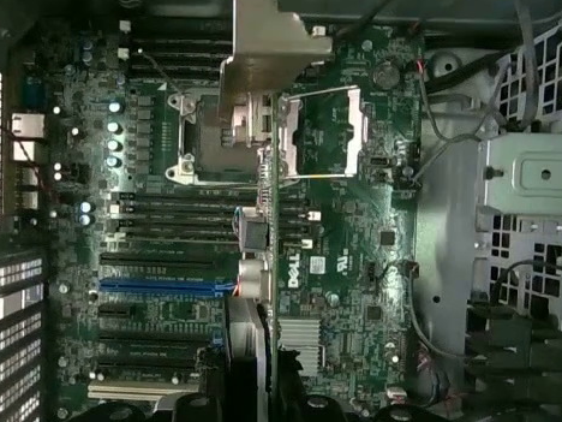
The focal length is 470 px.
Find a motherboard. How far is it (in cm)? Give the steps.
Position in the image: (145, 203)
Endpoints: (28, 219), (414, 219)
Apparent size = 414 − 28 = 386 px
True size ≈ 29.7 cm
Depth = focal length × true size ÷ apparent size = 470 × 29.7 ÷ 386 = 36.2 cm
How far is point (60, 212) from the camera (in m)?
0.369
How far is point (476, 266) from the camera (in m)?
0.377
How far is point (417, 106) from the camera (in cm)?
36.0
